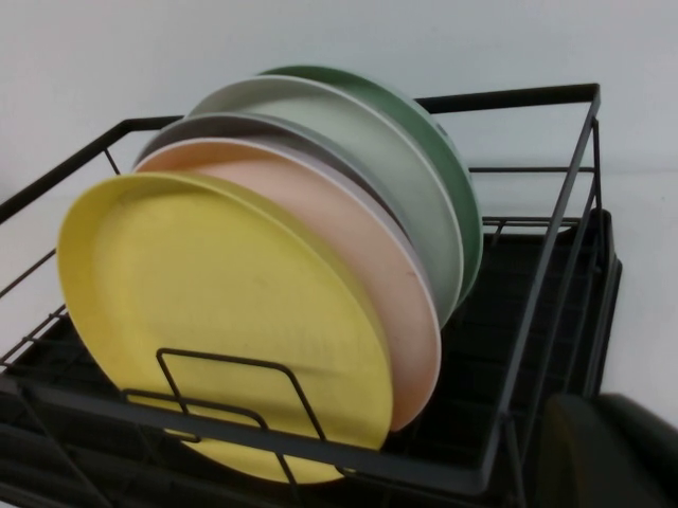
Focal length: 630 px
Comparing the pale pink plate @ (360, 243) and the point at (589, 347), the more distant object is the point at (589, 347).
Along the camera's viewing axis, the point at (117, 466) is 369 mm out.
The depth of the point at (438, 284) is 339 mm.
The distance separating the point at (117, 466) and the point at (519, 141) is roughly 413 mm.
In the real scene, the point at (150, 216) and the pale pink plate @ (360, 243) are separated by 98 mm, point to point.
